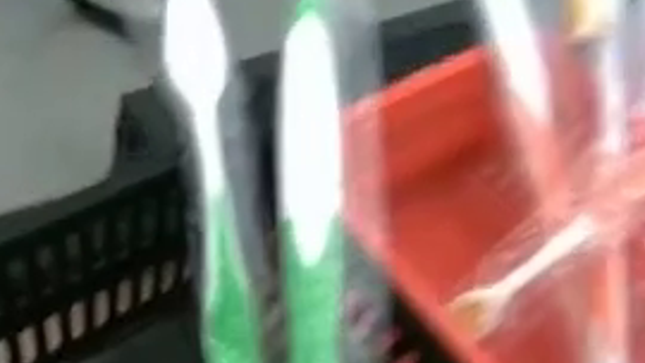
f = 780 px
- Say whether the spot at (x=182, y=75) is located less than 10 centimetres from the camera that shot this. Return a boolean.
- false
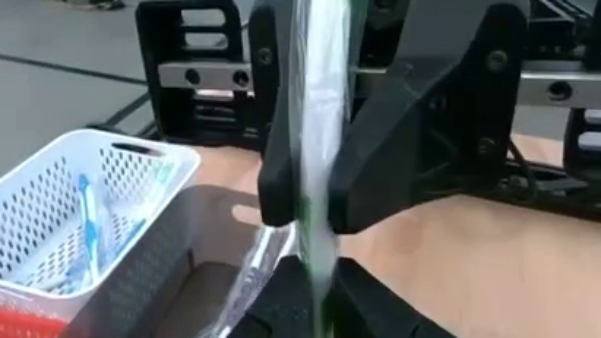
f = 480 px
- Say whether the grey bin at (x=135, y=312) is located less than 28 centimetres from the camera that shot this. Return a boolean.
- false
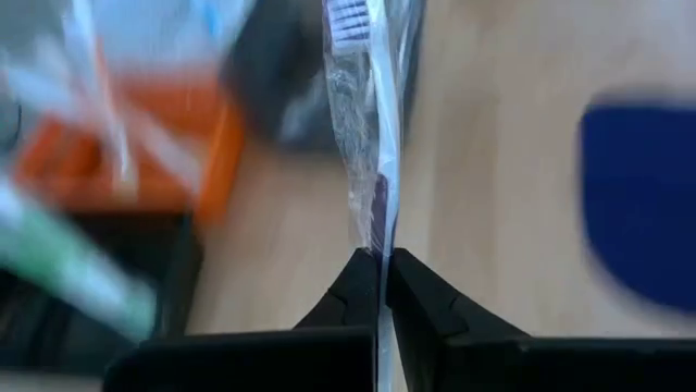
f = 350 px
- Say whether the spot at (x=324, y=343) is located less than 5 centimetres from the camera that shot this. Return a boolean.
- true
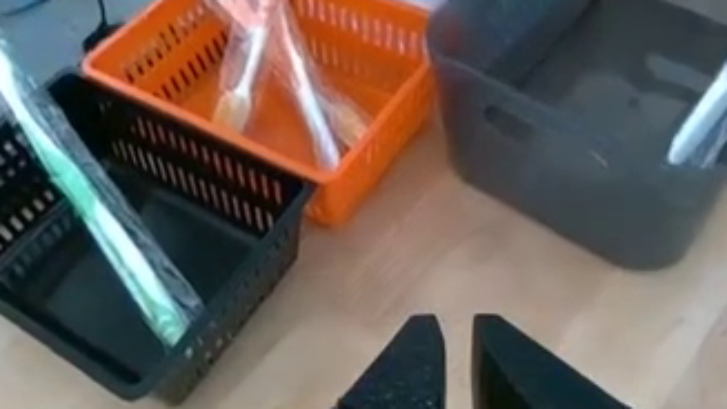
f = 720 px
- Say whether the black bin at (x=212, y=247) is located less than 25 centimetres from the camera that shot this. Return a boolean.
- false
